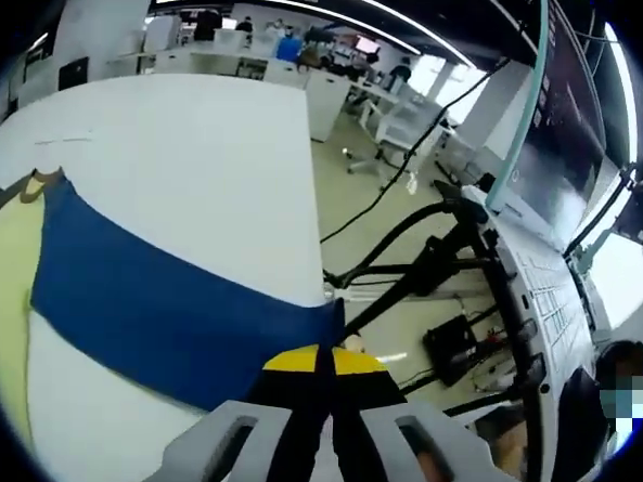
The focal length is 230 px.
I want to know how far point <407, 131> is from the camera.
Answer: 1.661 metres.
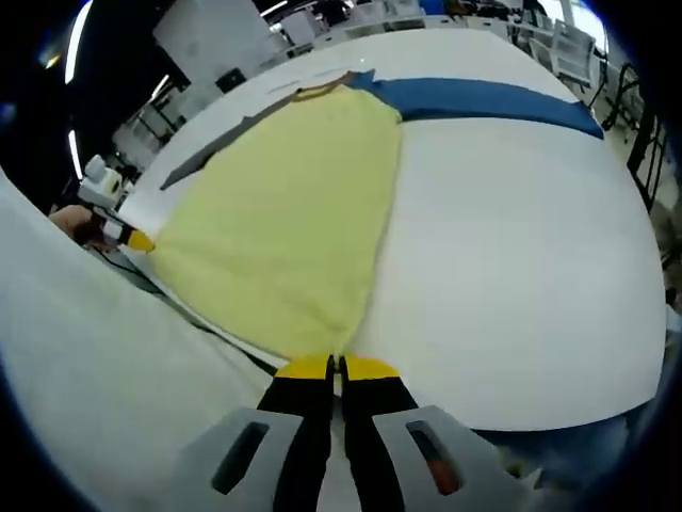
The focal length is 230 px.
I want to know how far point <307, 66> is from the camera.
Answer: 0.553 metres.
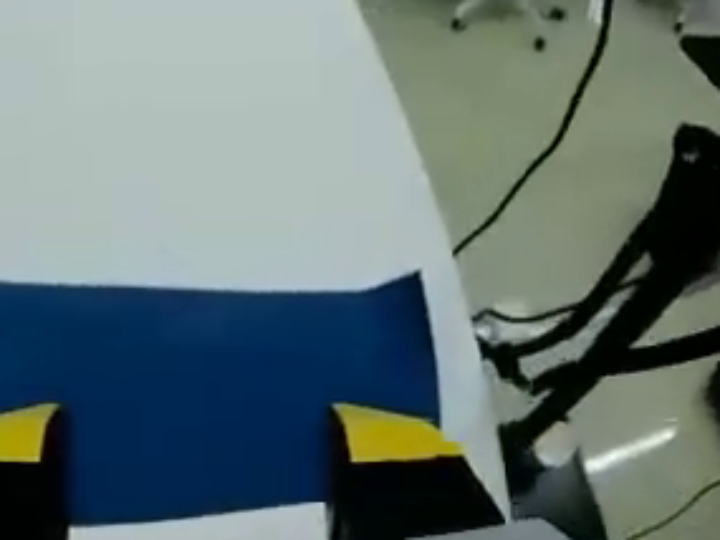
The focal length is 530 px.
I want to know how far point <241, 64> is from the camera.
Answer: 0.341 metres.
